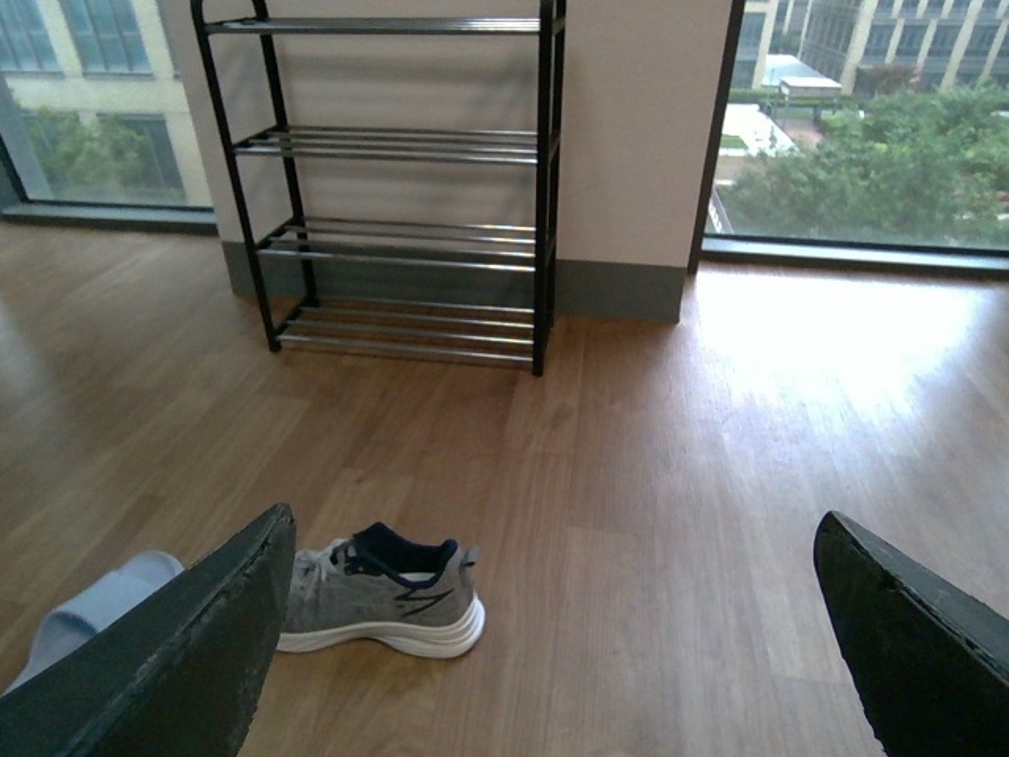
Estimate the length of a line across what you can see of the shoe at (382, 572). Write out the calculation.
True size ≈ 11.7 cm
Edges: (380, 641), (385, 525)
Size in the image = sqrt((385 - 380)^2 + (641 - 525)^2) = 116 px
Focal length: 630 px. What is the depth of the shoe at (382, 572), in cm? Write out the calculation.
Distance = focal length * true size / size in the image = 630 * 11.7 / 116 = 63.5 cm
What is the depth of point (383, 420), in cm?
97.4
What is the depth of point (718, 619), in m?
0.683
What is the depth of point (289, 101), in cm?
111.7
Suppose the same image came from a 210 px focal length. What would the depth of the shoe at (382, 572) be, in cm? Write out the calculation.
Distance = focal length * true size / size in the image = 210 * 11.7 / 116 = 21.2 cm
